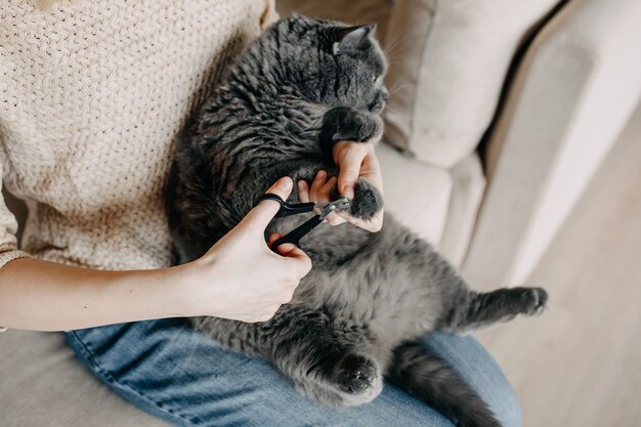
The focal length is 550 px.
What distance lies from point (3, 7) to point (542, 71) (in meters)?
0.97

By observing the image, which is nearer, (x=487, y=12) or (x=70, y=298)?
(x=70, y=298)

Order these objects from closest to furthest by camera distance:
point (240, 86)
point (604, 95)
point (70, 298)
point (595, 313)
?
point (70, 298) < point (240, 86) < point (604, 95) < point (595, 313)

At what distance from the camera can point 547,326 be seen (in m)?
1.60

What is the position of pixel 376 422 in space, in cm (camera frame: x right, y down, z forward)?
(9, 35, 91)

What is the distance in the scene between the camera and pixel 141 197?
3.19 ft

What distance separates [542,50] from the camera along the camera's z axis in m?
1.11

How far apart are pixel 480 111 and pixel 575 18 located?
0.27m

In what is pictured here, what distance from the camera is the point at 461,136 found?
1.30m

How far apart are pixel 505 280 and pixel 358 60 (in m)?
0.81

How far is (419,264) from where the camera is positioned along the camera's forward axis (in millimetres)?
1095

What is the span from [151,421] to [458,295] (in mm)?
627

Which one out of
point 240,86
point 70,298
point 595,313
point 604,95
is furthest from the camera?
point 595,313

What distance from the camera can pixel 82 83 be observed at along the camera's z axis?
83cm

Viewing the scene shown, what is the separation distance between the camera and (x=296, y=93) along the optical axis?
3.33 ft

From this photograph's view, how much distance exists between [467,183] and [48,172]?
945 mm

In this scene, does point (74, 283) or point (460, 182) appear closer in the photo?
point (74, 283)

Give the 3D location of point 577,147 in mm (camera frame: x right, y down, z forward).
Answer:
(605, -155, 1285)

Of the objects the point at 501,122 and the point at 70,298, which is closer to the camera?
the point at 70,298

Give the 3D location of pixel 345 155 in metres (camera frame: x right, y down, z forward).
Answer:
(0.04, -0.10, 0.90)

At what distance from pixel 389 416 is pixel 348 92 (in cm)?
59

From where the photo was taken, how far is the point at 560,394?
146 cm

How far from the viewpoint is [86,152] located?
874 mm
